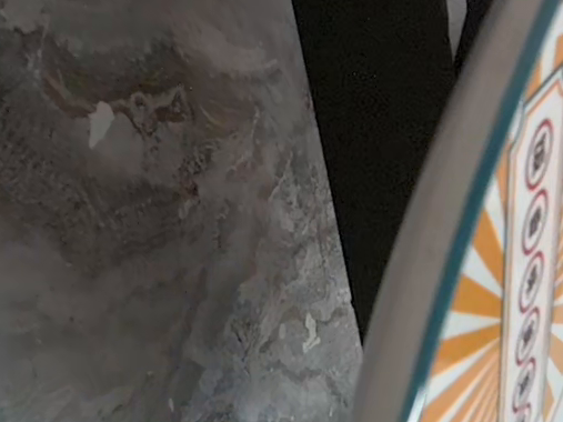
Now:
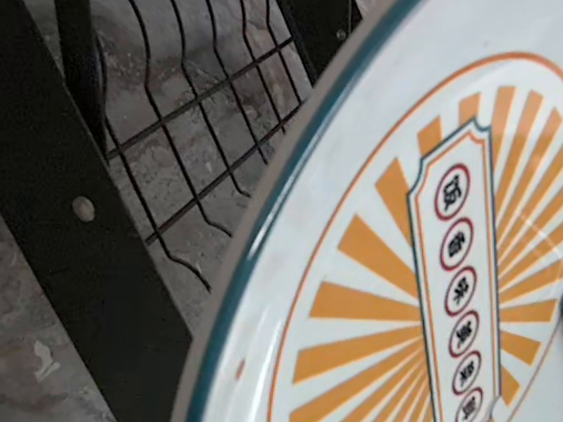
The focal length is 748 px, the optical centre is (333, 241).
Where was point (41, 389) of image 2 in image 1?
[305, 361]
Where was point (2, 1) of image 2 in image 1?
out of view
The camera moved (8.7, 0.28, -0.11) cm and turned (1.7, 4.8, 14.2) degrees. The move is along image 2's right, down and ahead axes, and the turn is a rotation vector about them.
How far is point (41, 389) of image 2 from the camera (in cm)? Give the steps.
Match in image 1: (305, 361)
Lens distortion: small, but non-square pixels can throw off triangulation
Depth: about 28.1 cm
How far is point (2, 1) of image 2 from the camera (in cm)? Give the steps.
Match in image 1: out of view, so can't triangulate
Depth: about 21.8 cm
